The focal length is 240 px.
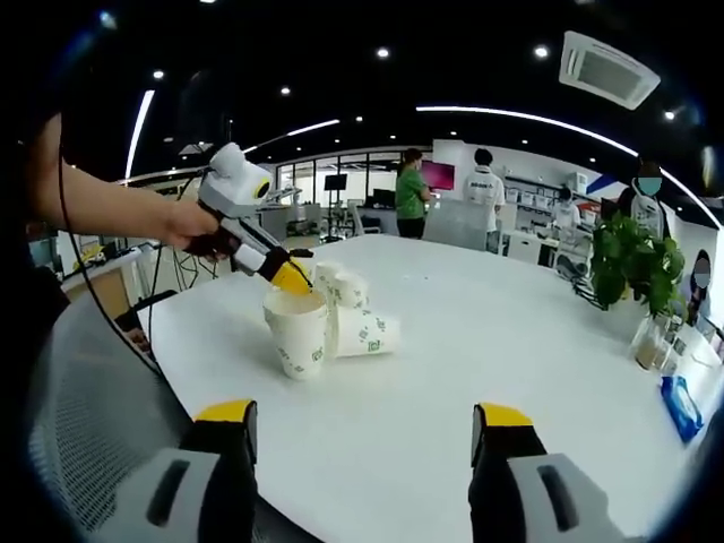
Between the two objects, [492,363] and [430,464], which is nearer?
[430,464]

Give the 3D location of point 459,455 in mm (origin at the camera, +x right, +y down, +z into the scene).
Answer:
(91, 153, 169)

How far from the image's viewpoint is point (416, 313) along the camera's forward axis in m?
0.439

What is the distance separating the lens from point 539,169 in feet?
10.759

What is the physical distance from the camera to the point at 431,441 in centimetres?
18.9

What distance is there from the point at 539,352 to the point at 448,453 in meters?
0.260

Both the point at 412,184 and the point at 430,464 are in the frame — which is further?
the point at 412,184

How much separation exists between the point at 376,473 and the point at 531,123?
4.880 metres

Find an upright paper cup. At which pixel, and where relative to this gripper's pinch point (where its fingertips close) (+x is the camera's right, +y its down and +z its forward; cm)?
(296, 330), offset (-7.7, -1.4, 10.7)

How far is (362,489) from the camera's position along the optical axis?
0.143 meters

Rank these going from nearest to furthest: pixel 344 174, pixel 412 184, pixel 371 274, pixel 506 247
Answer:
1. pixel 371 274
2. pixel 412 184
3. pixel 506 247
4. pixel 344 174

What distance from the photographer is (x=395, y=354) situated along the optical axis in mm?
324

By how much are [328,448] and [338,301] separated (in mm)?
226

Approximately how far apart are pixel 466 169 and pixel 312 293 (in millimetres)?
4771

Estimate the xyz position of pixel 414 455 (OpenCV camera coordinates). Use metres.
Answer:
(0.048, 0.150, 0.175)

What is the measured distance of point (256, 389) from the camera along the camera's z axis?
0.798 ft

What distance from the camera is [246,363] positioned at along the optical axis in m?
0.284

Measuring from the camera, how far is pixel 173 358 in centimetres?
26.9
